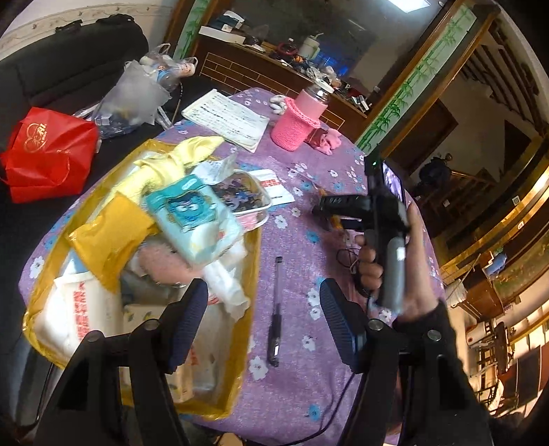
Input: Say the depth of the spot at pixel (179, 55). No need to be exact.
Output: 1134 millimeters
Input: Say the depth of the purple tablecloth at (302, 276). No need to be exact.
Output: 304 millimeters
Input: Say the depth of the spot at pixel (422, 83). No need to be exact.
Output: 982 millimeters
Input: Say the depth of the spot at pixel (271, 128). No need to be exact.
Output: 540 millimeters
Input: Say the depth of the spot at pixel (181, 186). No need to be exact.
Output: 183 millimeters
